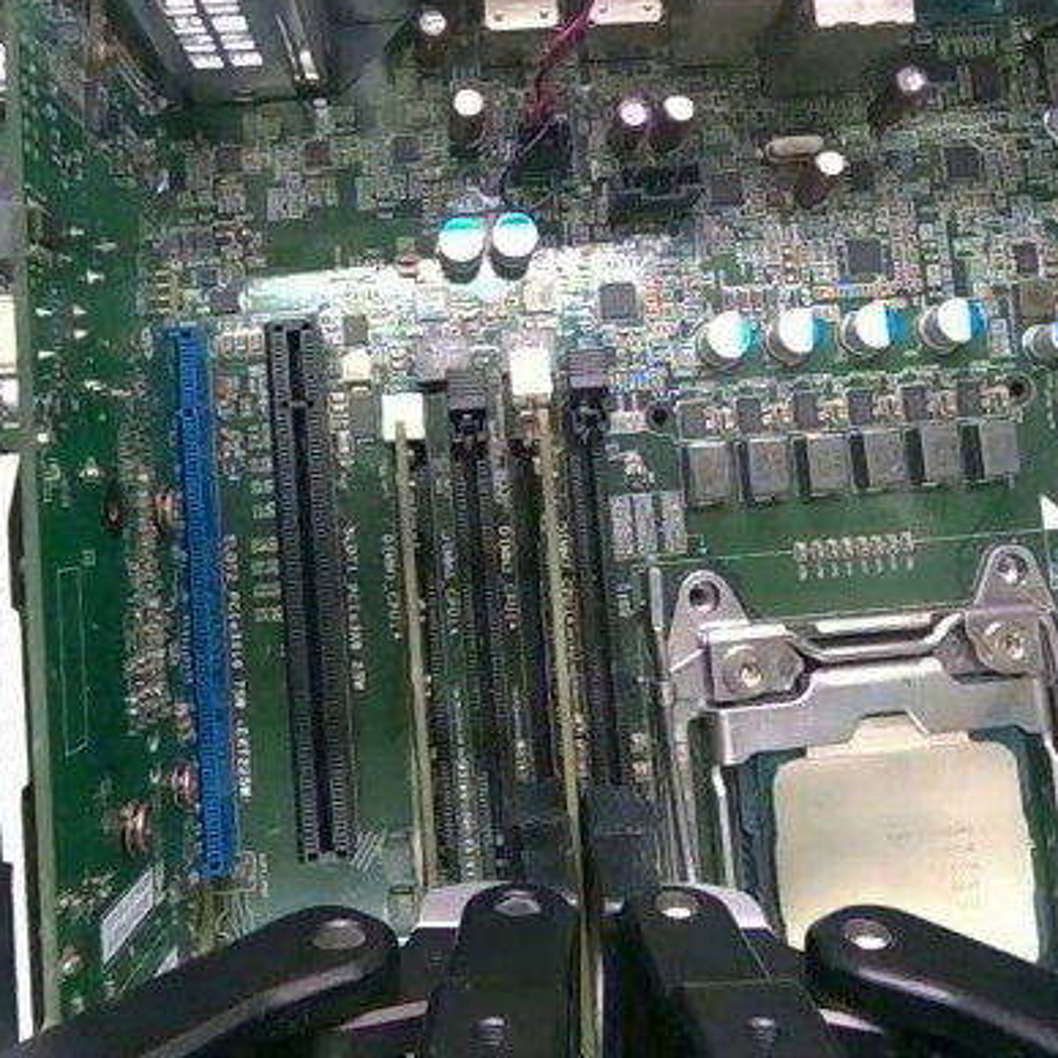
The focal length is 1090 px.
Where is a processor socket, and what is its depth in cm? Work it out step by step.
Position in the image: (909, 816)
Endpoints: (775, 845), (1028, 834)
Size in pixels = sqrt((1028 - 775)^2 + (845 - 834)^2) = 253 px
Physical size ≈ 4.3 cm
Distance from the camera = focal length * physical size / size in pixels = 1090 * 4.3 / 253 = 18.5 cm
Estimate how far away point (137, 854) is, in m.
0.139
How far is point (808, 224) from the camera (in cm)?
19.8
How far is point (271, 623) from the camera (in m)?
0.187
